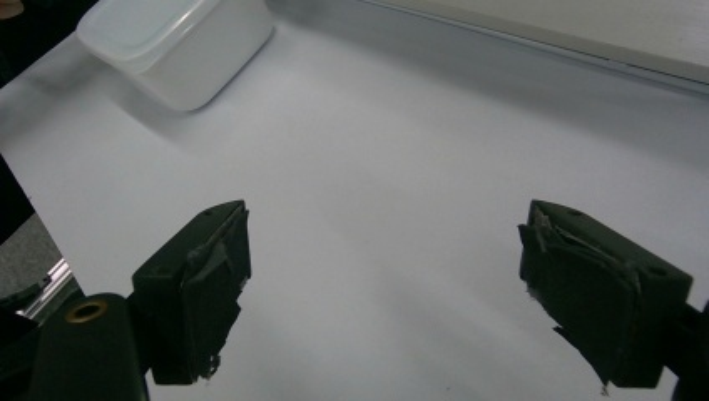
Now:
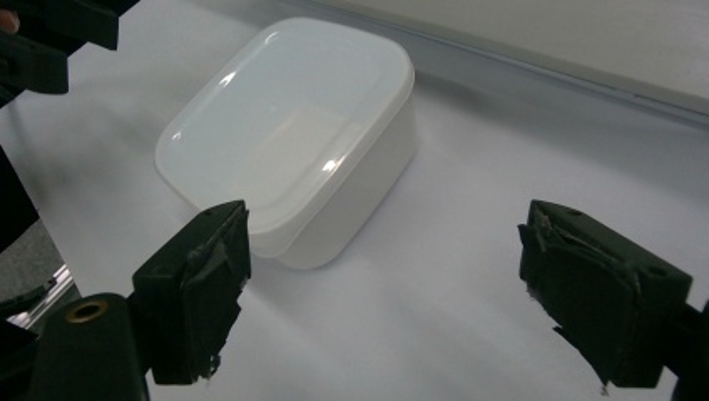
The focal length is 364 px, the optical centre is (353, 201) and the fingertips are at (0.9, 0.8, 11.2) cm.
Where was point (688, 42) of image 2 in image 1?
[680, 10]
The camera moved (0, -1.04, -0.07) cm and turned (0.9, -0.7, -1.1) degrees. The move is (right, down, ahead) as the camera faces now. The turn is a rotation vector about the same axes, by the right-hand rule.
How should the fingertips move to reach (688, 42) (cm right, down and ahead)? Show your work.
Same point in image 1: (680, 10)
Lens distortion: small
Without the rotation = (680, 10) rotated by (-0.9, 0.7, 1.1) degrees = (689, 22)
Shift in y = 22 − 42 = -20 px
Pixels from centre = 22 − 201 = -179 px
Depth = (focal length × move down − pixels from centre × move ahead) ÷ shift = (364 × (-1.04) − (-179) × (-0.07)) ÷ (-20) = (-378.56 − 12.53) ÷ (-20) = -391.09 ÷ (-20) = 19.6 cm
Right of the camera ≈ 18.2 cm
Down from the camera ≈ -8.6 cm
Offset = (right, down, depth) − fingertips = (18.2, -8.6, 19.6) − (0.9, 0.8, 11.2) = (17.3, -9.4, 8.4) cm
Is that point where the fingertips would close? no
